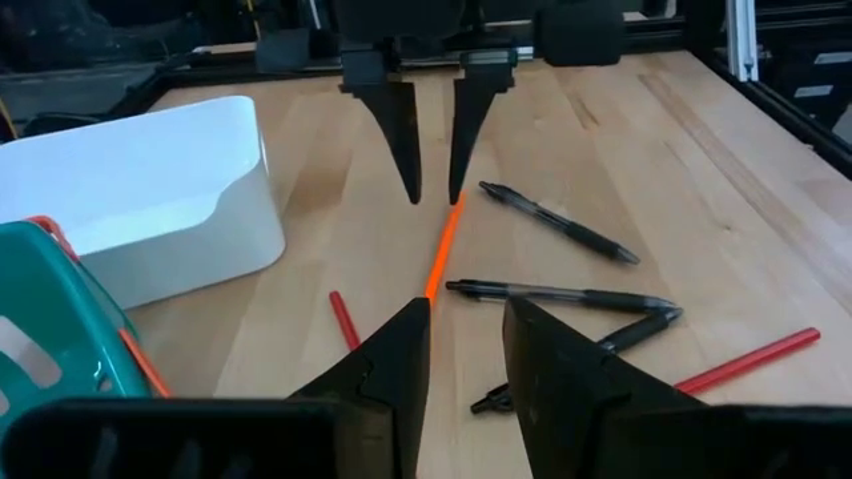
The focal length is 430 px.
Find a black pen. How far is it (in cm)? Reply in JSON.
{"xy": [599, 244], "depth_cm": 30.4}
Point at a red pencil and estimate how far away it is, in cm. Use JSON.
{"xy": [786, 346], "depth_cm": 24.0}
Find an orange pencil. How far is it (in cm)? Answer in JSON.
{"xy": [445, 245], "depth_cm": 32.1}
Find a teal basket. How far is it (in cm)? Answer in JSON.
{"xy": [69, 358], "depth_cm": 26.0}
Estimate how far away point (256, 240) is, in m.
0.304
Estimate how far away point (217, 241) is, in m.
0.289
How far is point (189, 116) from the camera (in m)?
0.360
